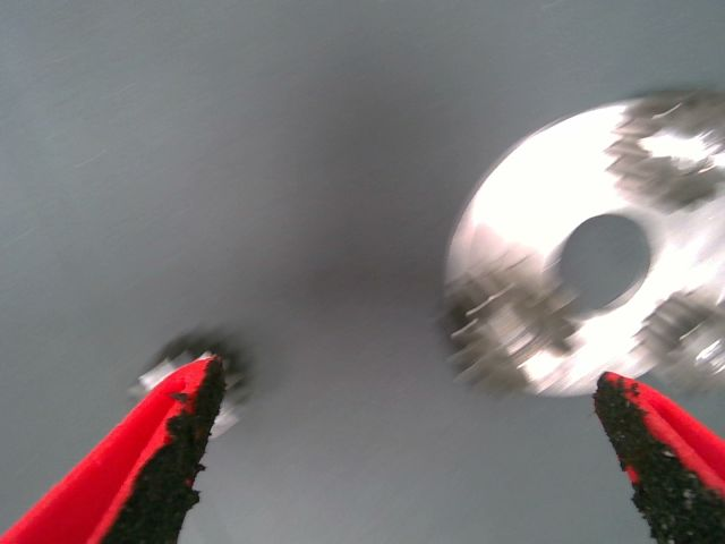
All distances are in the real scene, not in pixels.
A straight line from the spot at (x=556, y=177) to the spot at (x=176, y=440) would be 174 mm long.
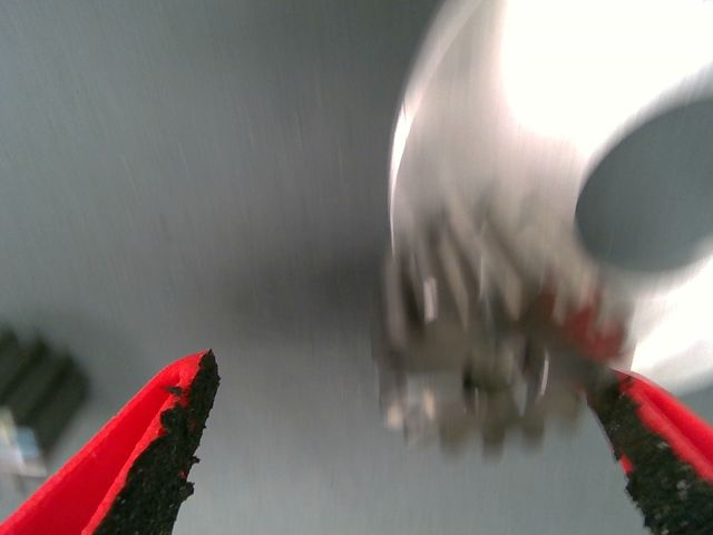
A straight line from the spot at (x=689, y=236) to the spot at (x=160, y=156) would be 135 mm long.
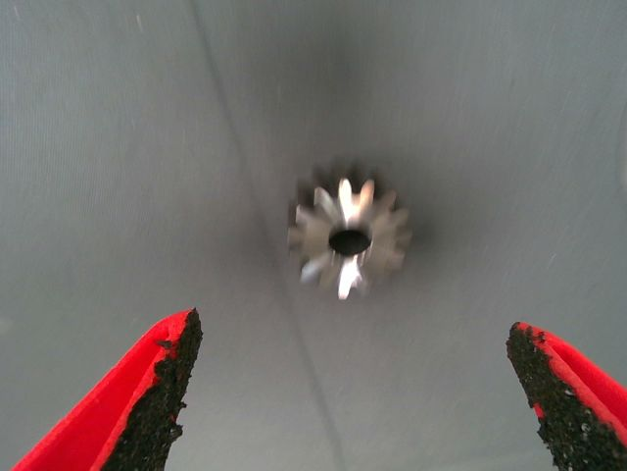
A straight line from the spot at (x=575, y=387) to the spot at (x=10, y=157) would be 180 mm long.
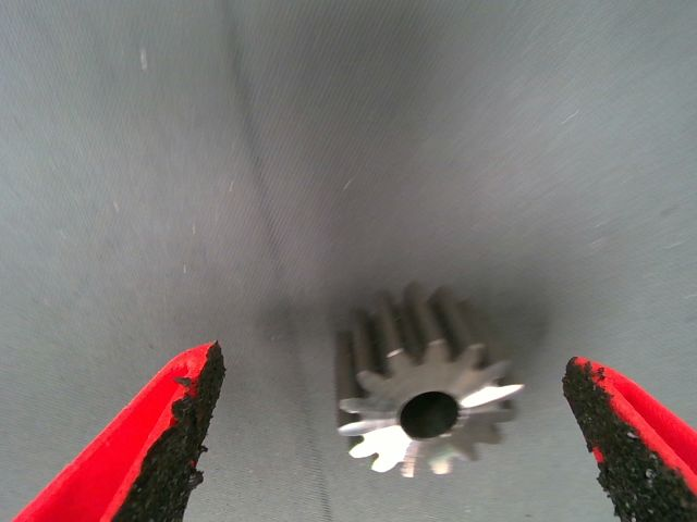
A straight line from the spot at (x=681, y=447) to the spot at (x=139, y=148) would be 113 mm long.
